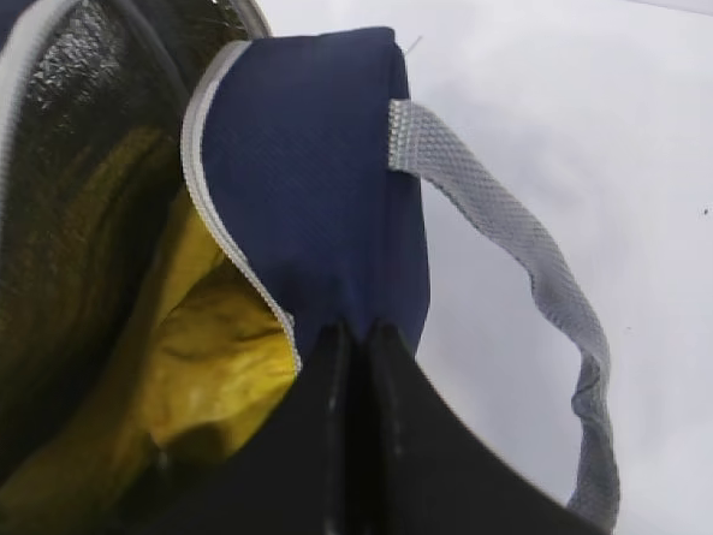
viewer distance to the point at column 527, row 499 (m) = 0.065
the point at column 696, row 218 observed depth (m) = 0.392
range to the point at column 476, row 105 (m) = 0.431
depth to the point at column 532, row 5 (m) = 0.465
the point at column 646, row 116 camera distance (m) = 0.424
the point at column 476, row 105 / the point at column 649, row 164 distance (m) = 0.127
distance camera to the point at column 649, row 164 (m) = 0.409
